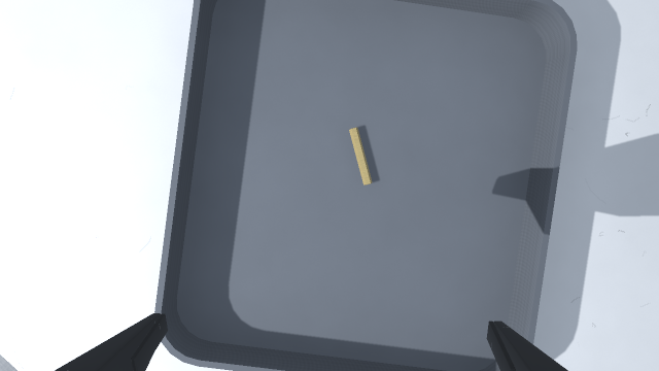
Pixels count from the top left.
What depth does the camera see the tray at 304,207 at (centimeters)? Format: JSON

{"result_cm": 25.6}

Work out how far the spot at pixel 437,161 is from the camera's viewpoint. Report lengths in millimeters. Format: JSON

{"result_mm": 257}

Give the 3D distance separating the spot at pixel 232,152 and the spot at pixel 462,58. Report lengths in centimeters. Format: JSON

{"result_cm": 14.5}

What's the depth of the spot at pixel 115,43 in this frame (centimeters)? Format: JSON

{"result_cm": 25.3}

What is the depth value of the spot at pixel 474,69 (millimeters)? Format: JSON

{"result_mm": 256}

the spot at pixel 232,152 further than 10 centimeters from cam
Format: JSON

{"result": true}

